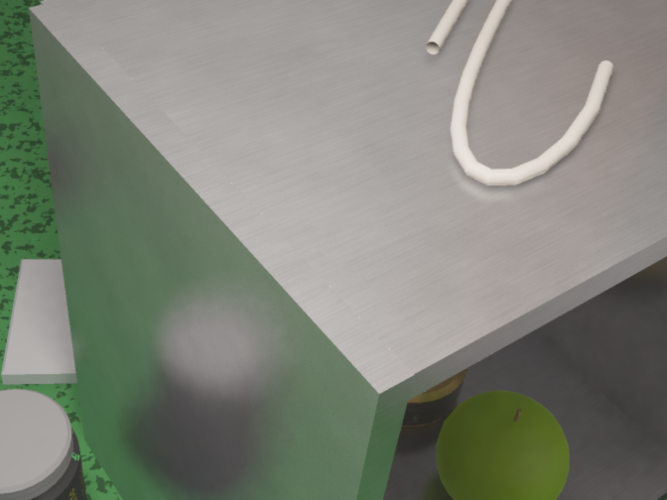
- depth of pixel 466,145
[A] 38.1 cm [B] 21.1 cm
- [A] 38.1 cm
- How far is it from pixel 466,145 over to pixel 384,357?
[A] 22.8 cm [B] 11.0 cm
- [B] 11.0 cm
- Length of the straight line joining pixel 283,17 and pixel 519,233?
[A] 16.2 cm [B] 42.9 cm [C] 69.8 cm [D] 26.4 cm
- [A] 16.2 cm
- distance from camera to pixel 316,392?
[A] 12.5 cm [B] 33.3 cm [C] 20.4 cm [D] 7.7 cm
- [B] 33.3 cm
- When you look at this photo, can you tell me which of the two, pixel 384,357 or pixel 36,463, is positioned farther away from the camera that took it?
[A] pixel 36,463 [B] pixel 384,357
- [A] pixel 36,463
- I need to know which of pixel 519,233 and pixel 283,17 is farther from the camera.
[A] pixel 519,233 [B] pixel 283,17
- [B] pixel 283,17
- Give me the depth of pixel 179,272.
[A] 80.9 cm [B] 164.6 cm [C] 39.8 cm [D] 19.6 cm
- [C] 39.8 cm
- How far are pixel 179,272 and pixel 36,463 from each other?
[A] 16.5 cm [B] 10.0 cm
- [A] 16.5 cm
